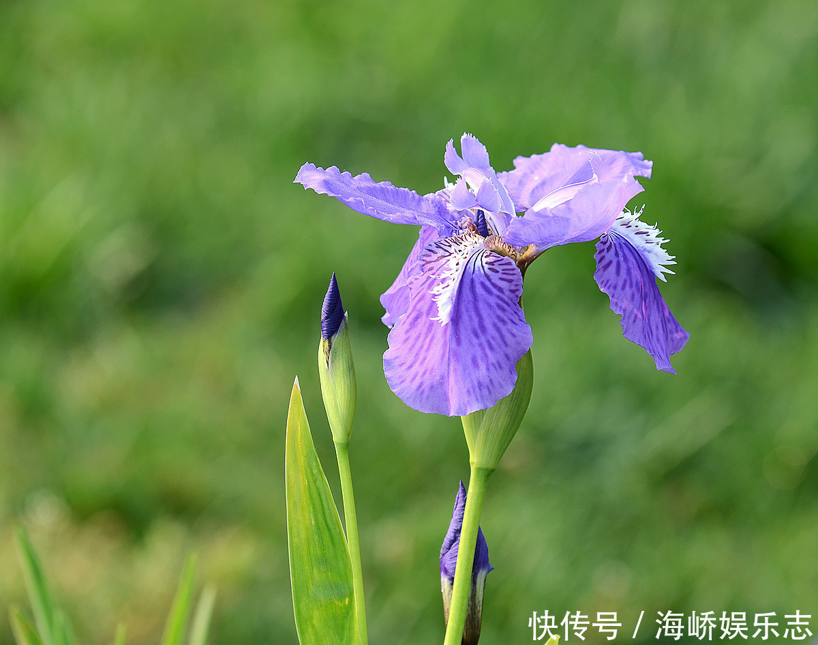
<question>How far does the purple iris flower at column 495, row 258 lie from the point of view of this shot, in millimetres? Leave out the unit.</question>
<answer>307</answer>
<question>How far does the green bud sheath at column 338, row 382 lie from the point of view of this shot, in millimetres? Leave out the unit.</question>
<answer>318</answer>
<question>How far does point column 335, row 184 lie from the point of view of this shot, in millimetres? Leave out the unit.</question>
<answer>306</answer>
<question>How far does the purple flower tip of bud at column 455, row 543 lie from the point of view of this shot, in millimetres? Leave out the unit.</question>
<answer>322</answer>
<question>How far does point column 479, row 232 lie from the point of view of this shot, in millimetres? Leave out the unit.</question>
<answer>326</answer>
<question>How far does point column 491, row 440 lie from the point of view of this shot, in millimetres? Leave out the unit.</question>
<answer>298</answer>
